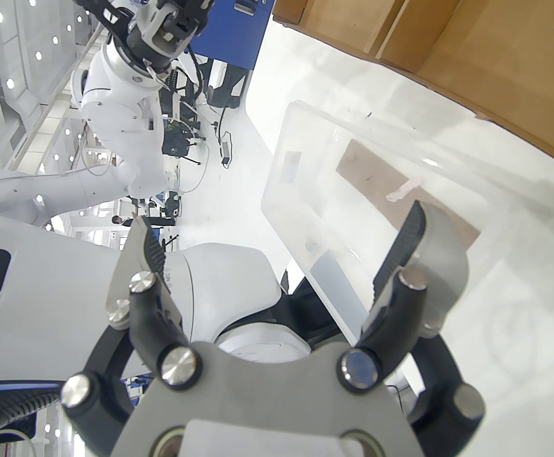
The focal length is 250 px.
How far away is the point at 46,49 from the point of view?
3.667 m

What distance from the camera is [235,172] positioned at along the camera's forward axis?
7.560ft

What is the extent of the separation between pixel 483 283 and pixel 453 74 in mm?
219

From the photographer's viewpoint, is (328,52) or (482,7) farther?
(328,52)

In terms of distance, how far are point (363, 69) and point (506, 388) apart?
0.414m

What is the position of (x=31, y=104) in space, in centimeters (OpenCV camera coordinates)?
(-435.2, -215.1, 365.2)

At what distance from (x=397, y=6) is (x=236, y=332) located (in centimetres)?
53.6

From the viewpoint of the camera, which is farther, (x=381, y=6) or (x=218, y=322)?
(x=218, y=322)

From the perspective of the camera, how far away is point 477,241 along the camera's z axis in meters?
0.251

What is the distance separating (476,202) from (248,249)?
435 mm

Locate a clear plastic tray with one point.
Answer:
(299, 157)

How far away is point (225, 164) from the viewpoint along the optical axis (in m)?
2.460

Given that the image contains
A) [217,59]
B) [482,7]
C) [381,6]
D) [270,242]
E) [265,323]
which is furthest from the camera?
[270,242]

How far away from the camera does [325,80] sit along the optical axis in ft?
1.362

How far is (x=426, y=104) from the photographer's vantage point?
0.916ft

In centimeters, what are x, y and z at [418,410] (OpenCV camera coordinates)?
(4.1, 5.2, 7.4)

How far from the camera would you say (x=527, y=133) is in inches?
7.99

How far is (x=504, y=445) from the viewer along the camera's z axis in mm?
237
